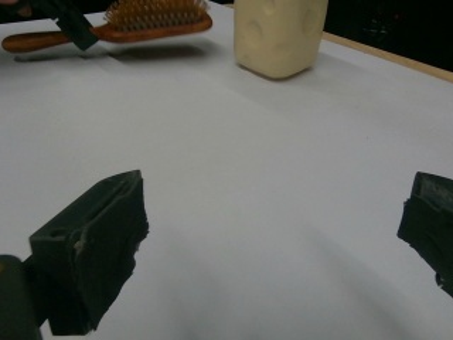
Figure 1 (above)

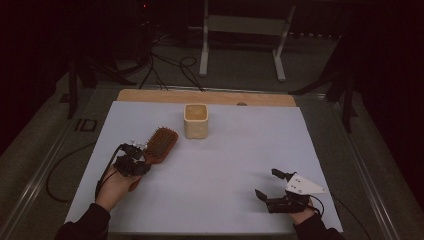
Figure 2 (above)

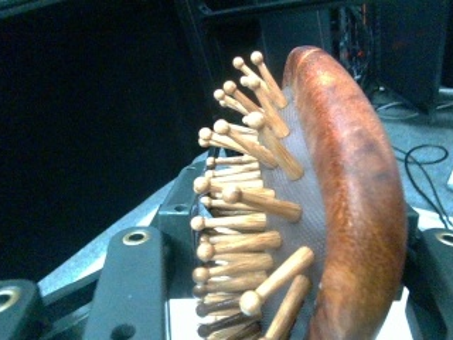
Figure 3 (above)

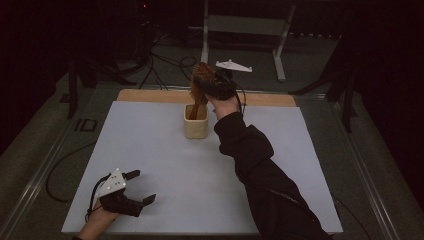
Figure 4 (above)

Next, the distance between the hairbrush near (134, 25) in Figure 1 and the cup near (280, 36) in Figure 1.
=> Roughly 170 millimeters.
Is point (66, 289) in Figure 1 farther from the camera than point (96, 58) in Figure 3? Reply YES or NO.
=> NO.
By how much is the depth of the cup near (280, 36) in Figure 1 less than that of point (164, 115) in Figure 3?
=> 948 millimeters.
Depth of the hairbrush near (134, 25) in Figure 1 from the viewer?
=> Roughly 358 millimeters.
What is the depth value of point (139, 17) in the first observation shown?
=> Roughly 357 millimeters.
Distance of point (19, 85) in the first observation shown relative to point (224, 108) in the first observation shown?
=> Roughly 220 millimeters.
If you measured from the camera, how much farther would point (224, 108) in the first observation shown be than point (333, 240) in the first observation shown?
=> Roughly 119 millimeters.
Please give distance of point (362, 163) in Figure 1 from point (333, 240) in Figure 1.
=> Roughly 85 millimeters.
